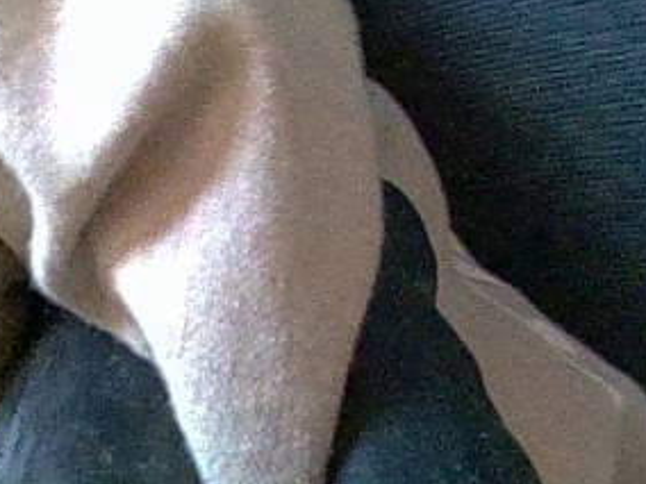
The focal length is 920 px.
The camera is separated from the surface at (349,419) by 0.057m.
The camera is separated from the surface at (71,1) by 0.059m.
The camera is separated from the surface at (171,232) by 0.057m.
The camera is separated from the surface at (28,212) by 0.057m.
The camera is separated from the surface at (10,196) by 0.057m.
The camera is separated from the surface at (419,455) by 0.055m.
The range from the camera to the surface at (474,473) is 0.055m.
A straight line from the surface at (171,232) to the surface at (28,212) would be 0.010m long.
